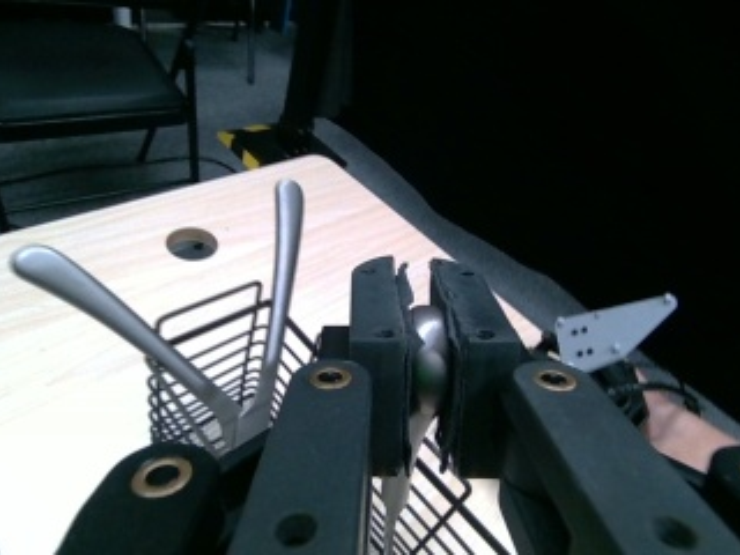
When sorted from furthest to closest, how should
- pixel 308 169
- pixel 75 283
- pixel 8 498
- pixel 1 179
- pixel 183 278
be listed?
pixel 1 179 → pixel 308 169 → pixel 183 278 → pixel 8 498 → pixel 75 283

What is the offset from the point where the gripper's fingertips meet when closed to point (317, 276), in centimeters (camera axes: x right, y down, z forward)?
(-6.3, -0.9, 39.9)

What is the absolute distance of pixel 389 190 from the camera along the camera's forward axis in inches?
62.17

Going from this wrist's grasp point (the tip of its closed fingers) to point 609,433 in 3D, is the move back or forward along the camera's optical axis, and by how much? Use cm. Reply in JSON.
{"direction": "back", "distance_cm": 5.3}

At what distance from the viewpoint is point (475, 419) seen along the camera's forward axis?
0.272 feet

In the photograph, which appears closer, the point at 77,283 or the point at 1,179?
the point at 77,283

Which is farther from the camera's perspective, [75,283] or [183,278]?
[183,278]

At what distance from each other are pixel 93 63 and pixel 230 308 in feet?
3.08

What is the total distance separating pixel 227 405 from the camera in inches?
10.74

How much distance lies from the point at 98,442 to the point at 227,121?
173.8cm

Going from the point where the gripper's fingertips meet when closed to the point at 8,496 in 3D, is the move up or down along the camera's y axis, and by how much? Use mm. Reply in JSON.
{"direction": "down", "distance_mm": 126}

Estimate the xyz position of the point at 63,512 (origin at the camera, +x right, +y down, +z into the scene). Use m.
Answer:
(-0.189, 0.145, 0.308)

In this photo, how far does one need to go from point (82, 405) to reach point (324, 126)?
1.54 m

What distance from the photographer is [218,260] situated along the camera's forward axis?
49.5 cm

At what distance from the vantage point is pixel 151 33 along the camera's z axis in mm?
2238

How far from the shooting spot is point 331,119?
5.856ft

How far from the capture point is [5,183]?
4.490 feet

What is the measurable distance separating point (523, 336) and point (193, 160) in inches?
39.06

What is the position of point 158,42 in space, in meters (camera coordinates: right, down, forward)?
(-0.927, -1.030, 2.195)

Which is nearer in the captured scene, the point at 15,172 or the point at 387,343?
the point at 387,343

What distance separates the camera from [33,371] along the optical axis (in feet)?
1.20

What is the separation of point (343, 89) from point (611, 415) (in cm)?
176.5

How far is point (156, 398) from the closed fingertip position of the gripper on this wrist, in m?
0.23

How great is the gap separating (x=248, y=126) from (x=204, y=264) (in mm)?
1556

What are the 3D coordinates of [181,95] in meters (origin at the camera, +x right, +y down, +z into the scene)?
(-0.420, -0.405, 1.119)

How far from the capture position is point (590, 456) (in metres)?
0.06

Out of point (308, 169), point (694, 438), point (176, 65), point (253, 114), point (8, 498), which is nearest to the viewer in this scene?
point (8, 498)
